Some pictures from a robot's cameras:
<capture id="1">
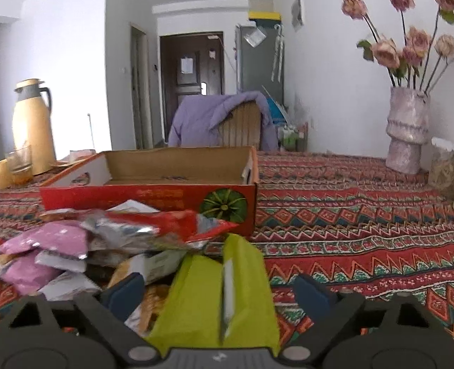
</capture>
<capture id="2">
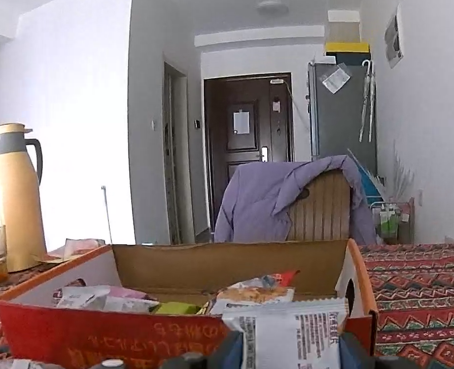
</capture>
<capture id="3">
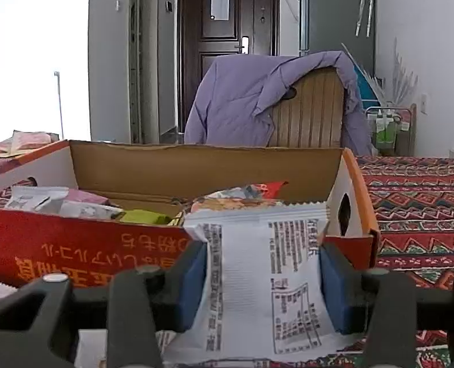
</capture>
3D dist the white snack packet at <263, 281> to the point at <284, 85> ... 1123 millimetres.
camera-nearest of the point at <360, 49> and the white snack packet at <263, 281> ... The white snack packet at <263, 281>.
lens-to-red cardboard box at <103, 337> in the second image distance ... 244 millimetres.
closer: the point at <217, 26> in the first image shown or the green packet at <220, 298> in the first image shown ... The green packet at <220, 298> in the first image shown.
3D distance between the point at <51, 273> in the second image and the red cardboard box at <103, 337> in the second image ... 161 millimetres.
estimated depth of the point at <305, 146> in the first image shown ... 2110 millimetres.
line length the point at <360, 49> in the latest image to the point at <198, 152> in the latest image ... 2780 millimetres.
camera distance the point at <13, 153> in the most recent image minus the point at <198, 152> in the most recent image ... 181 millimetres.
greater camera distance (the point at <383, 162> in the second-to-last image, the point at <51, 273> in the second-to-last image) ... The point at <383, 162> in the second-to-last image.
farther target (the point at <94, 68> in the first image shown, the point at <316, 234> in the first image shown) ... The point at <94, 68> in the first image shown.
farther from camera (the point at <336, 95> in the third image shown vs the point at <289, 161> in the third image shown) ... The point at <336, 95> in the third image shown.
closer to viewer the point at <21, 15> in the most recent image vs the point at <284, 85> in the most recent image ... The point at <284, 85> in the most recent image.
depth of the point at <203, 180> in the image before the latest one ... 4819 millimetres.
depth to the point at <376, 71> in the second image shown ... 2728 millimetres.
